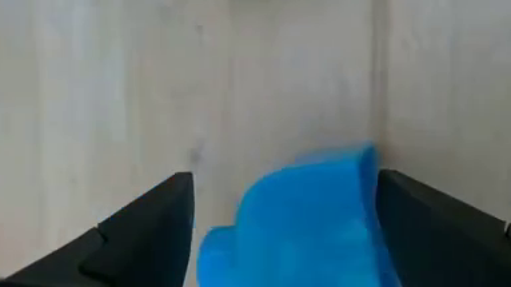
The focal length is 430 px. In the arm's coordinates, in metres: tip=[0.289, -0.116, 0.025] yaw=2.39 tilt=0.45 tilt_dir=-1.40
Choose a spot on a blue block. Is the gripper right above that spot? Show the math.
Blue block: pixel (312, 246)
Where the gripper would land: (282, 185)
Offset right in the image ≈ 0.009 m
Offset up in the image ≈ -0.013 m
Image right, in the arm's axes = (cos(yaw), sin(yaw)) = (cos(2.39), sin(2.39)) = (-0.731, 0.683)
Image up, in the arm's axes = (-sin(yaw), cos(yaw)) = (-0.683, -0.731)
Move = offset right * image right + offset up * image up = 0.009 * (-0.731, 0.683) + (-0.013) * (-0.683, -0.731) = (0.002, 0.016) m
Goal = tip + move = (0.289, -0.116) + (0.002, 0.016) = (0.291, -0.100) m
Distance to move = sqrt(0.002^2 + 0.016^2) = 0.016 m
Lined up (within 0.02 m)? 0.016 < 0.02, so yes
